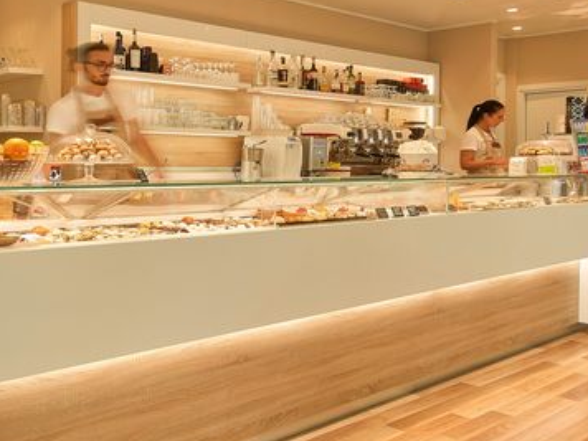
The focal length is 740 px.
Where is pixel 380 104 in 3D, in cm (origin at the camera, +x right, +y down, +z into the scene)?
(102, -138, 876)

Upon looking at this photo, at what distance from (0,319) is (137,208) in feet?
2.41

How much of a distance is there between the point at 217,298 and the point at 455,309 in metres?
1.89

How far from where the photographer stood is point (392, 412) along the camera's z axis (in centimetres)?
374

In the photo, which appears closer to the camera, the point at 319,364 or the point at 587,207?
the point at 319,364

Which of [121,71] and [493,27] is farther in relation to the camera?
[493,27]

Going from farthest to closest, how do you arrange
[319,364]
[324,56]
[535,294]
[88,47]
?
1. [324,56]
2. [535,294]
3. [88,47]
4. [319,364]

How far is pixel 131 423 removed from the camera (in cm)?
272

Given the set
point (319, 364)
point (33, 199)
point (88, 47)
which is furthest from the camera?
point (88, 47)

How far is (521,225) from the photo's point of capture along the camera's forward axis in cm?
470

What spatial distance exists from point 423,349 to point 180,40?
388 cm

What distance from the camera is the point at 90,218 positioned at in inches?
108

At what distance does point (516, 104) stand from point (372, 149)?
5.93 meters

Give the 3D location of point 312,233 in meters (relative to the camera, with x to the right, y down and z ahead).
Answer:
(0.08, 0.06, 3.31)

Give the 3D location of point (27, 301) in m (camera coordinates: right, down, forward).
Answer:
(-0.86, 0.26, 2.33)

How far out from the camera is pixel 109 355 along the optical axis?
8.36ft

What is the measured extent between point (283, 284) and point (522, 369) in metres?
2.13

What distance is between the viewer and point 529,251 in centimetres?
479

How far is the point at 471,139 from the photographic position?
631cm

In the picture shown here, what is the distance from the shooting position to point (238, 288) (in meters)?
2.98

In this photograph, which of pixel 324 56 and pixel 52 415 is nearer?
pixel 52 415

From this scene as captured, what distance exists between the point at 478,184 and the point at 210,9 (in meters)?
3.48

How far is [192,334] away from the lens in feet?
9.23
